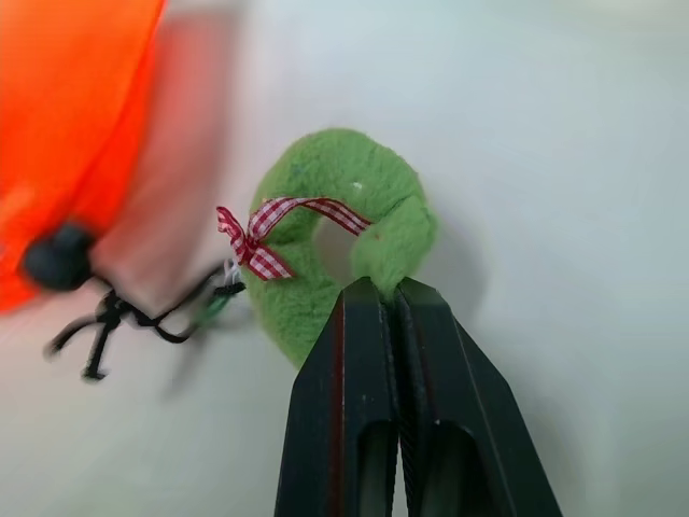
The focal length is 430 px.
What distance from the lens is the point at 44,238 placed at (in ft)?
0.46

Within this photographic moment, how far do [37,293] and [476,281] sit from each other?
141 mm

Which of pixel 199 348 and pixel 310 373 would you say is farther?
pixel 199 348

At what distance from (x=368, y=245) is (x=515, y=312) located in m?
0.05

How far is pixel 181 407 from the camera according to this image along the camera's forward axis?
0.12 metres

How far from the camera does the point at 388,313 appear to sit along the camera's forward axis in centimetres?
8.8

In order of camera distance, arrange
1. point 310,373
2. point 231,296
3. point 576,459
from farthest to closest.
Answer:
point 231,296, point 576,459, point 310,373

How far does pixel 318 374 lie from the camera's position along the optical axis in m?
0.07

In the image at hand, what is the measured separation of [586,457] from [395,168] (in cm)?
8.3

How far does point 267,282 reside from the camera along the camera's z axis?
10.6 centimetres

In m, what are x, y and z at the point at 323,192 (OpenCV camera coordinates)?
(-0.004, -0.017, 0.110)

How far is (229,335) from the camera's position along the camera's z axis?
0.13m

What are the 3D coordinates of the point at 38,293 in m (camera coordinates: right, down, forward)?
(-0.099, 0.011, 0.138)

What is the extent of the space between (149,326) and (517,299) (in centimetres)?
11.1

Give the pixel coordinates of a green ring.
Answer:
[324,231]

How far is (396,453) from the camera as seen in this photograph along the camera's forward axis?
61 mm

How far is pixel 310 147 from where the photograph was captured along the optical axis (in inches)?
4.47

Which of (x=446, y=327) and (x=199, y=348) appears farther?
(x=199, y=348)
